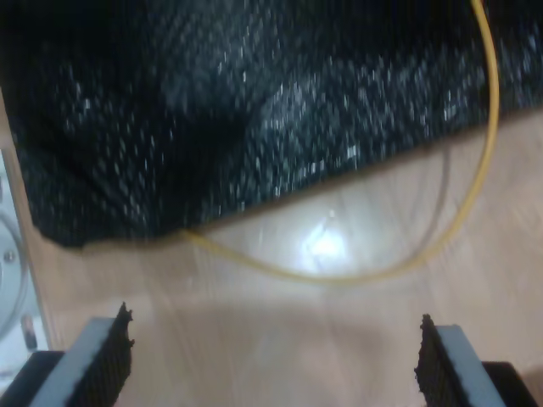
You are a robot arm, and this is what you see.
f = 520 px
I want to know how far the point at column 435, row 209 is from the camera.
35.8 cm

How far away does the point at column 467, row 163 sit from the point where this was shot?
36.2 cm

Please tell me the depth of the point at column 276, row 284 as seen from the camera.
34.9 cm

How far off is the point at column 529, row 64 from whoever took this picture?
36.2 cm

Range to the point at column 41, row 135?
34.0 cm

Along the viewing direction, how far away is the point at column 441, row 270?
35.2 cm

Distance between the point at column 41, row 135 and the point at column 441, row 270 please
28.0 cm

